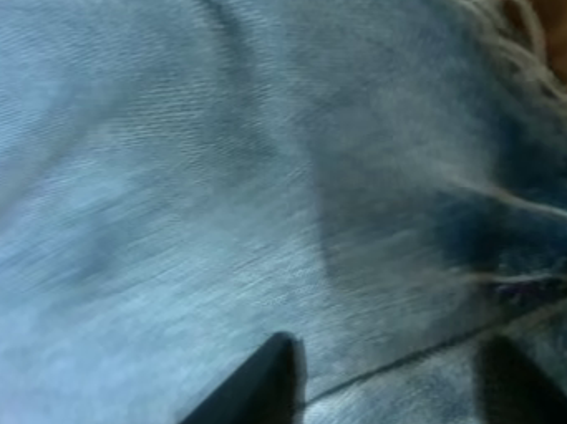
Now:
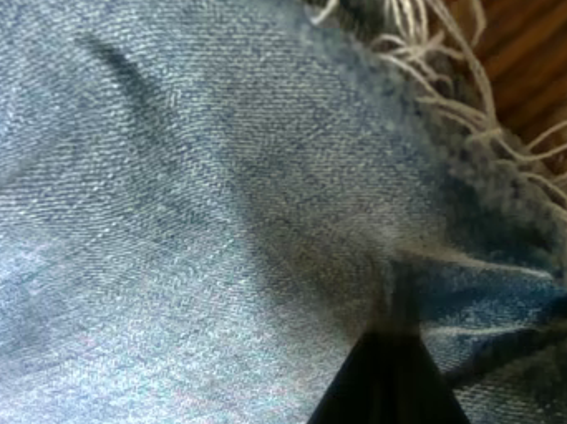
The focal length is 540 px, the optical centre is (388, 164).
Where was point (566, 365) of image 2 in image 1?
out of view
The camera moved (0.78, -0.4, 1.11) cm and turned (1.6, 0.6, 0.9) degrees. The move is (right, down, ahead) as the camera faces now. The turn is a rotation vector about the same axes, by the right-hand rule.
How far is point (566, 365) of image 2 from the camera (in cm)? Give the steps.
In image 1: out of view, so can't triangulate
Estimated depth: about 9.1 cm
